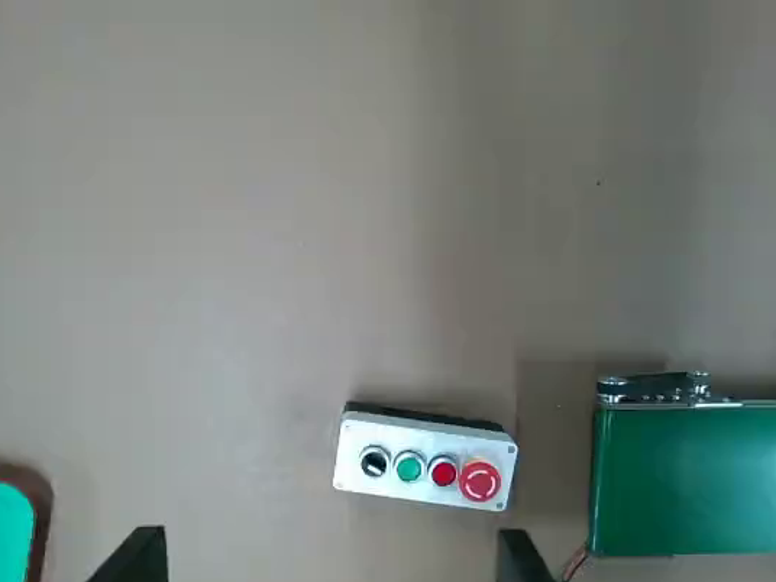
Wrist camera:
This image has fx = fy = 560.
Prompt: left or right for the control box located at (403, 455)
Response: Right for the control box.

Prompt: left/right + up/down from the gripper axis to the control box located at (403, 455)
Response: Right by 37 millimeters, down by 90 millimeters.

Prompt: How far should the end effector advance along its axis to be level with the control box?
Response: About 366 millimeters.

